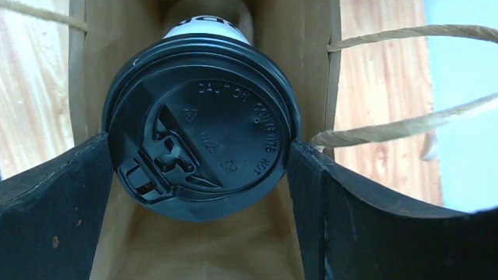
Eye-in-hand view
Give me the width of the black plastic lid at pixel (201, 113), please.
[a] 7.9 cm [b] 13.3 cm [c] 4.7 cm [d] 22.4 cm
[a]

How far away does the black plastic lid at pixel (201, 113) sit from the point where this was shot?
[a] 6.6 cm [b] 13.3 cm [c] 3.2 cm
[b]

